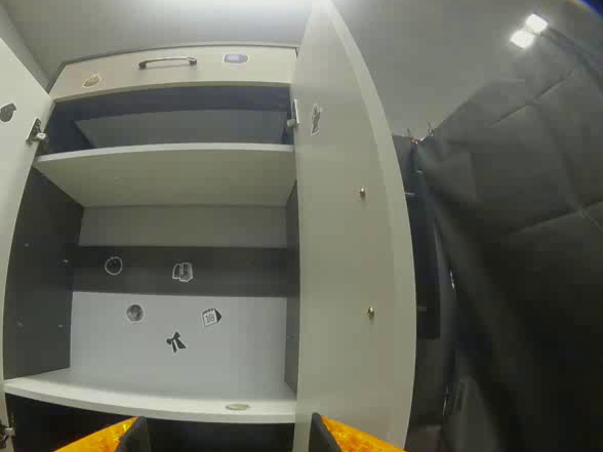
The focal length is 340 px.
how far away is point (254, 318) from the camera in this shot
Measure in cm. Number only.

67.0

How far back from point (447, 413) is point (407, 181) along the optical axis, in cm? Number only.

38.3

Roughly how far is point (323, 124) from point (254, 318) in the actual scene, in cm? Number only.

49.1

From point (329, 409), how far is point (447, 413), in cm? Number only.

86.7

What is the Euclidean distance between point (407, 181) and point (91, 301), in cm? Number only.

111.8

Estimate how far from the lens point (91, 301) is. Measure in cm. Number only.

60.0

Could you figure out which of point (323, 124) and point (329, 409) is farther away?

point (323, 124)

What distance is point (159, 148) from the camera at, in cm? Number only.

48.9

